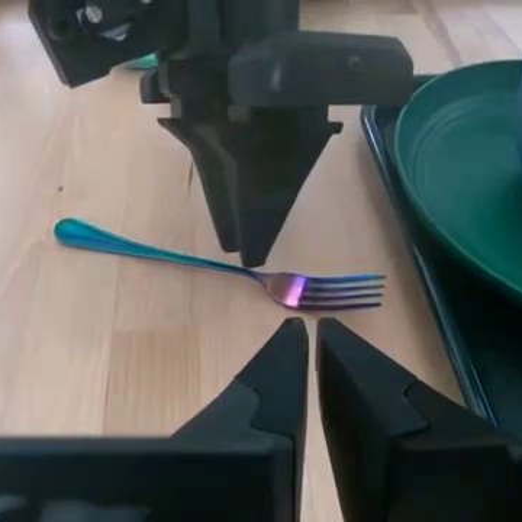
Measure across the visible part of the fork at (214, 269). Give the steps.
True span: about 19.2 cm
Endpoints: (60, 241), (378, 299)
Span in pixels = sqrt((378 - 60)^2 + (299 - 241)^2) = 323 px
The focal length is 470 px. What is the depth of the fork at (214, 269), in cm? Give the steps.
Depth = focal length * true span / span in pixels = 470 * 19.2 / 323 = 27.9 cm
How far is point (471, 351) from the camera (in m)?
0.247
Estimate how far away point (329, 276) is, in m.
0.277
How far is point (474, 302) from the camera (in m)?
0.265
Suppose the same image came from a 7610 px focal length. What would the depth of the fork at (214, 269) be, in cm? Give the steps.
Depth = focal length * true span / span in pixels = 7610 * 19.2 / 323 = 452.4 cm
